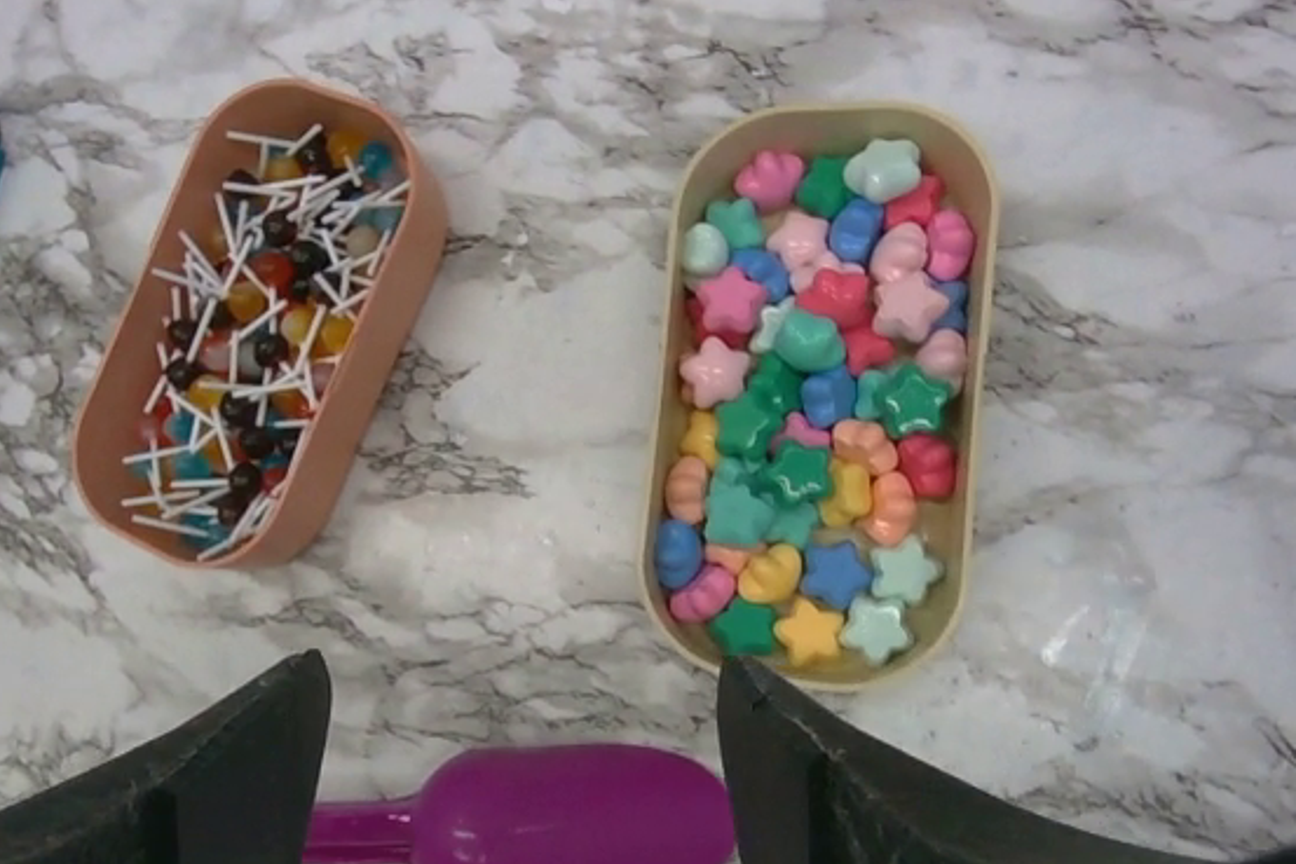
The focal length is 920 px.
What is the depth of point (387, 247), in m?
0.362
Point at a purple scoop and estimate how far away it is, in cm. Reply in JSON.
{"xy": [547, 825], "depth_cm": 31.4}
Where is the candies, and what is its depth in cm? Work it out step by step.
Location: (816, 378)
Edge pixels: (794, 666), (838, 155)
Apparent span = √((838 - 794)² + (666 - 155)²) = 513 px
Real span ≈ 17.8 cm
Depth = focal length · real span / apparent span = 920 · 17.8 / 513 = 31.9 cm
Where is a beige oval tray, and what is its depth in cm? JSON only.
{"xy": [973, 343], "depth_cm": 28.9}
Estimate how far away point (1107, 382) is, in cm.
31.0
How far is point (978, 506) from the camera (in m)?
0.317
